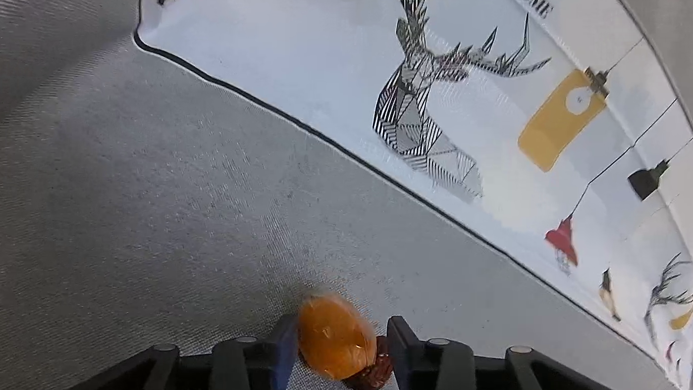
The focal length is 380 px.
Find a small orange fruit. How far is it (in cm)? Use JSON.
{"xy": [335, 339], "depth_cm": 15.1}
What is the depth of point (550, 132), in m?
0.342
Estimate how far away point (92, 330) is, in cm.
12.7
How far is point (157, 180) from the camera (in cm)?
16.9
